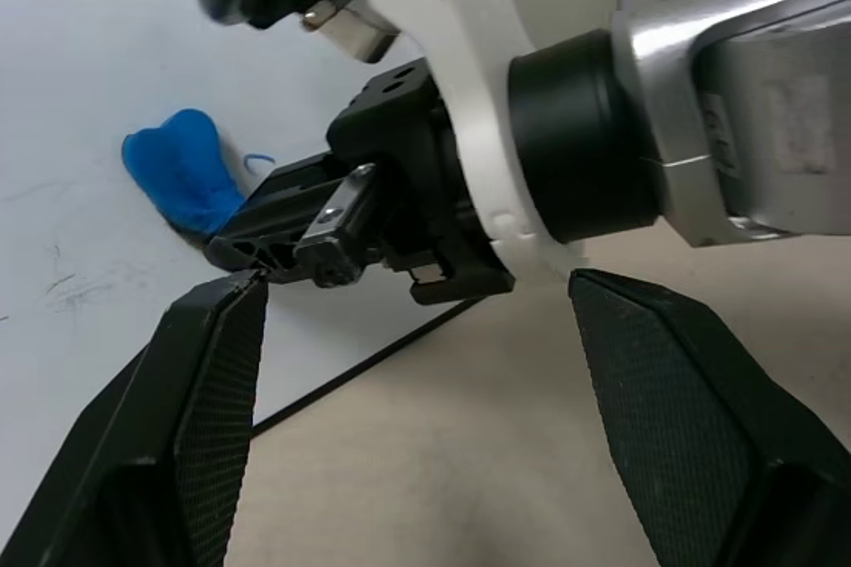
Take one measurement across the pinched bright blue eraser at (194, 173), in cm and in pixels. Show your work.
Real size ≈ 3.1 cm
Opposite edges: (148, 196), (222, 160)
Apparent size = sqrt((222 - 148)^2 + (196 - 160)^2) = 82 px
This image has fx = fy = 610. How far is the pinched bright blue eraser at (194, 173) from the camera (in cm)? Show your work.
Depth = focal length * real size / apparent size = 610 * 3.1 / 82 = 23.1 cm
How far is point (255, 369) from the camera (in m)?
0.094
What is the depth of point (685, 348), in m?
0.071
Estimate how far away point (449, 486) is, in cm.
23.1
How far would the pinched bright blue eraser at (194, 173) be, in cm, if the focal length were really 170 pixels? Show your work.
Depth = focal length * real size / apparent size = 170 * 3.1 / 82 = 6.4 cm
